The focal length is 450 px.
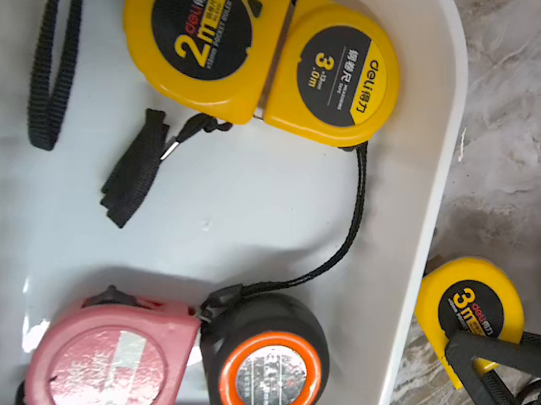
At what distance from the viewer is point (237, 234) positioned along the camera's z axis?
230 millimetres

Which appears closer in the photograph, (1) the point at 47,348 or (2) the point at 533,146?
(1) the point at 47,348

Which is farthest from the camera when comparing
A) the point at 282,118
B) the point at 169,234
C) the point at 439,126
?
the point at 169,234

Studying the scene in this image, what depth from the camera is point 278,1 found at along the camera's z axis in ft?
0.612

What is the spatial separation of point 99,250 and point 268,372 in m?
0.089

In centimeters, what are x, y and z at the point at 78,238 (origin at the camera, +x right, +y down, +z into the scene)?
(-7.7, 1.4, 22.0)

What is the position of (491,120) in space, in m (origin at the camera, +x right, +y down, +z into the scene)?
(0.127, -0.045, 0.237)

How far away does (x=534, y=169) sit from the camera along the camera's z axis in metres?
0.248

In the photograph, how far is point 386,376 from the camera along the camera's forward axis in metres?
0.185

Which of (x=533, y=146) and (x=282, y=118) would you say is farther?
(x=533, y=146)

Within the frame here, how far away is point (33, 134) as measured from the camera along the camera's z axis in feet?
0.661

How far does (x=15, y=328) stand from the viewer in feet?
0.736

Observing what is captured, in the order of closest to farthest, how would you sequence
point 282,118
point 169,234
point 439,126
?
point 439,126 → point 282,118 → point 169,234

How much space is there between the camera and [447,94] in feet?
0.550

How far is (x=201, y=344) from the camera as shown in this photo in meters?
0.217

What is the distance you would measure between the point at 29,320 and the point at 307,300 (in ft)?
0.395

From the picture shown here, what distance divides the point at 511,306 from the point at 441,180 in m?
0.110

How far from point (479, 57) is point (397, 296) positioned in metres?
0.135

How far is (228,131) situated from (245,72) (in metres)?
0.036

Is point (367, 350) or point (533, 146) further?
point (533, 146)

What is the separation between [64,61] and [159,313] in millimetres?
102

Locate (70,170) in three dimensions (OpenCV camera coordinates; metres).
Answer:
(-0.078, -0.012, 0.214)

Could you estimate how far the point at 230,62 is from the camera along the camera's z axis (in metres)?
0.187
